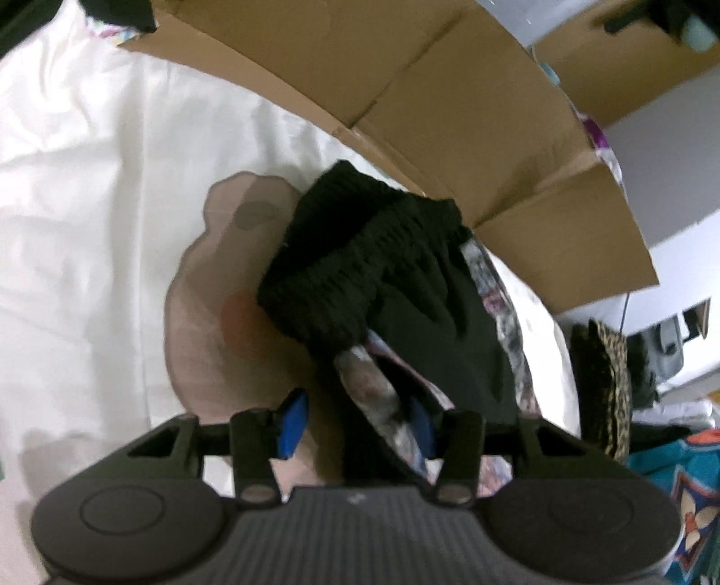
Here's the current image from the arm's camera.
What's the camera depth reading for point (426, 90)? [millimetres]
294mm
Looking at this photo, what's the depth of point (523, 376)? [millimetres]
322mm
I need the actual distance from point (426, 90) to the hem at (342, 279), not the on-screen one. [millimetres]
276mm
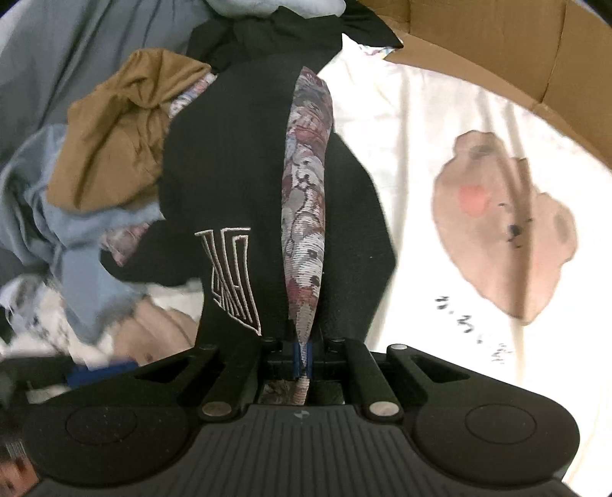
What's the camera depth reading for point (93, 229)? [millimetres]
330mm
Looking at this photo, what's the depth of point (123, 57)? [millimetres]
324mm
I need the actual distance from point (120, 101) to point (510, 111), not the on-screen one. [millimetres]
540mm
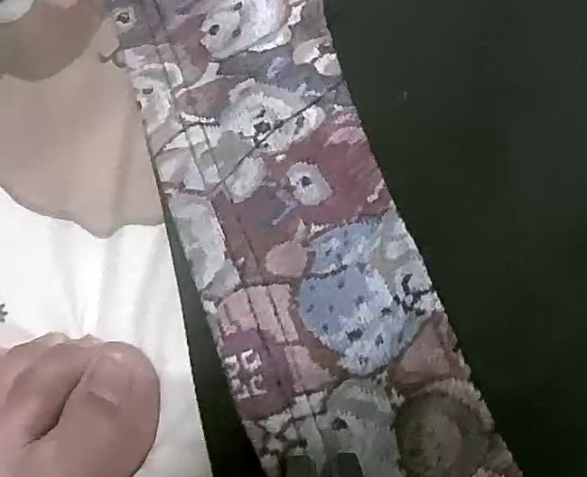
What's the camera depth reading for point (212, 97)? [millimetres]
243mm
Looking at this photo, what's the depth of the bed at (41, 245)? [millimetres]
238mm
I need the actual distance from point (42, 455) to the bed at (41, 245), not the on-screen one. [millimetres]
87mm
